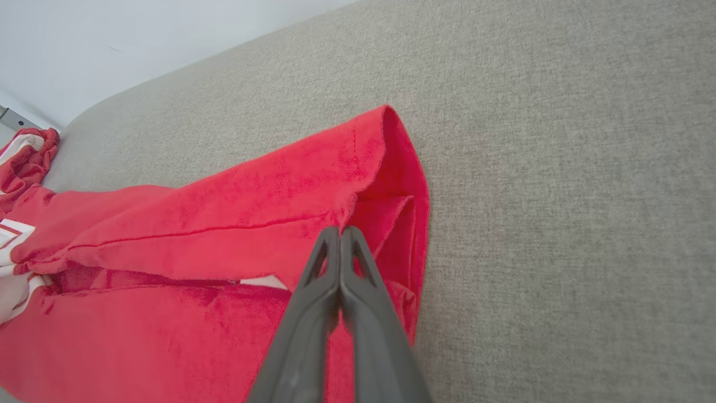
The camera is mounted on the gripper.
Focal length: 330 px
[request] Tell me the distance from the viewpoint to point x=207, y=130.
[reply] 0.260 meters or so.
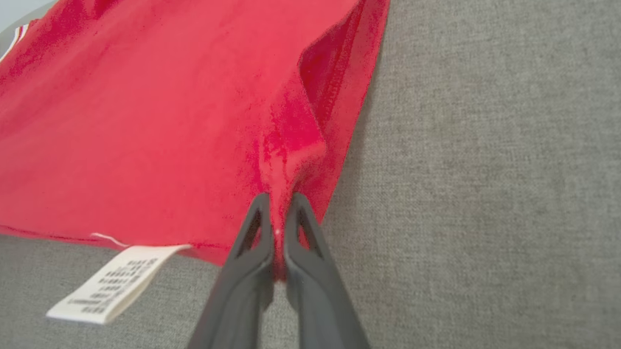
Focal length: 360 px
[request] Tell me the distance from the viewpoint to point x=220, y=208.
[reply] 0.153 meters or so.
